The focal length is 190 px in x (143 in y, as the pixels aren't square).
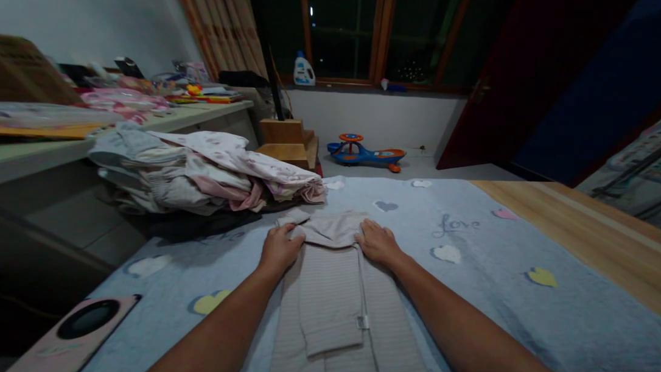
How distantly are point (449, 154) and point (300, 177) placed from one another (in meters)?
1.838

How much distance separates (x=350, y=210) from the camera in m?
0.557

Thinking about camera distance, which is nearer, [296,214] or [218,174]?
[218,174]

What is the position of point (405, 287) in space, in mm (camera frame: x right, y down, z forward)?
(129, 232, 294)

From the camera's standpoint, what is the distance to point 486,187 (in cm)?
62.9

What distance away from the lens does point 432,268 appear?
35.7cm

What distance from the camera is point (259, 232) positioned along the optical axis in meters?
0.487

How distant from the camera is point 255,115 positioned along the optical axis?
1.330 m

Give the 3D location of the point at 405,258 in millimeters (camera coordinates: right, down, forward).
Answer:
(142, 182, 331)

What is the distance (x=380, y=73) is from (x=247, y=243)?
2230mm

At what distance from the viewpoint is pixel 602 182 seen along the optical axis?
1.151 meters

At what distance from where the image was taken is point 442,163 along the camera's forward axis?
190.7 centimetres

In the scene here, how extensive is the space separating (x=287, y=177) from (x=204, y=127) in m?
0.581

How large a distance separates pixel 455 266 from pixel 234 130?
3.980 ft

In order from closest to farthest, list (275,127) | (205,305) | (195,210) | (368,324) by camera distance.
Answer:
1. (368,324)
2. (205,305)
3. (195,210)
4. (275,127)

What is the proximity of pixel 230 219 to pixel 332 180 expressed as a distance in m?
0.377

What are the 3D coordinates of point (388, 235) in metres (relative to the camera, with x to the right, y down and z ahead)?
(0.137, 0.157, 0.423)

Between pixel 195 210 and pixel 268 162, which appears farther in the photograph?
pixel 268 162

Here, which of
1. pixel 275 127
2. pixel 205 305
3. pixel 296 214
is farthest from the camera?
pixel 275 127

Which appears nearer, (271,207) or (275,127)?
(271,207)

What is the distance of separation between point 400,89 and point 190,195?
2317 millimetres

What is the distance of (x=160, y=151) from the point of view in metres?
0.417

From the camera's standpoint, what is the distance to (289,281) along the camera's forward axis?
344 mm
